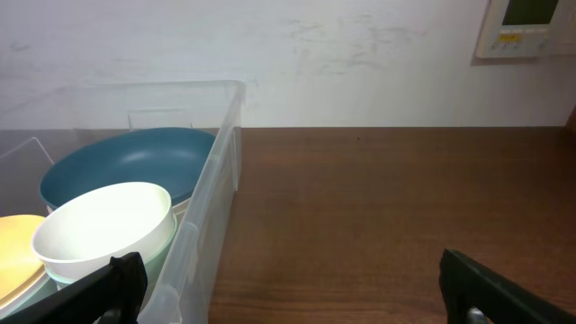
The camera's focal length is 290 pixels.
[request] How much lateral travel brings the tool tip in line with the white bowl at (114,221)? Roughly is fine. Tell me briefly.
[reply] 122 mm to the left, more or less.
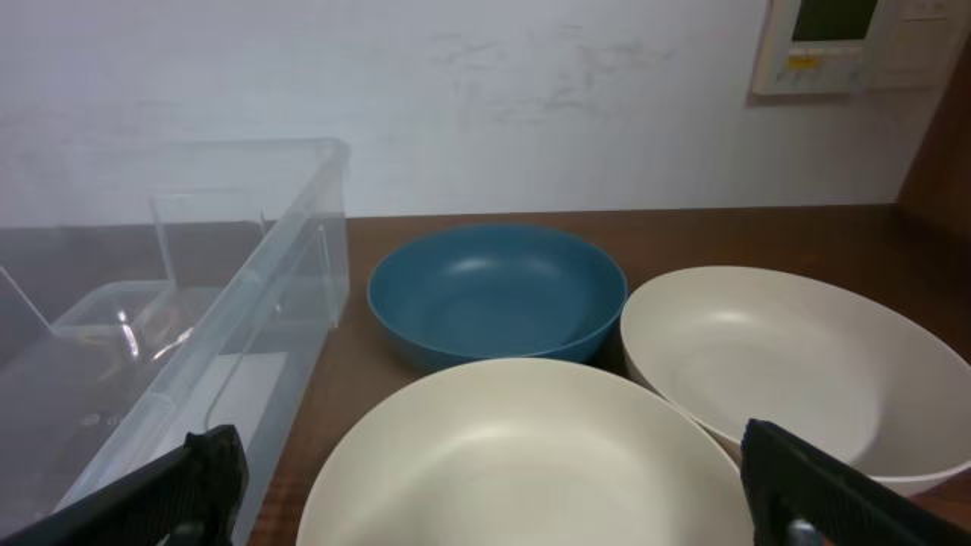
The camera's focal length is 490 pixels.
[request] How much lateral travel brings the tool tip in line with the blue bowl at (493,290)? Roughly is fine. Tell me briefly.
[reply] 9 mm to the right, more or less.
